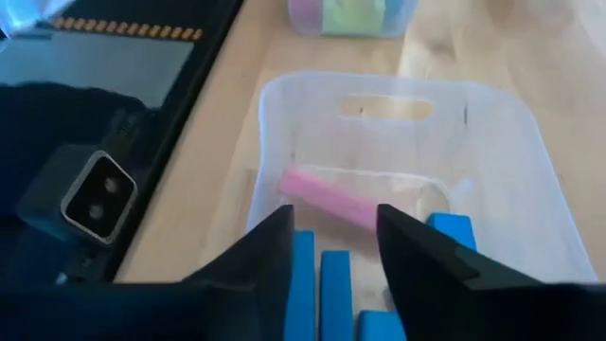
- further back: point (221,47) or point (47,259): point (221,47)
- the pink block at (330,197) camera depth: 21.2 cm
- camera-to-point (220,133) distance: 25.2 cm
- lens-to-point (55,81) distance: 28.8 cm
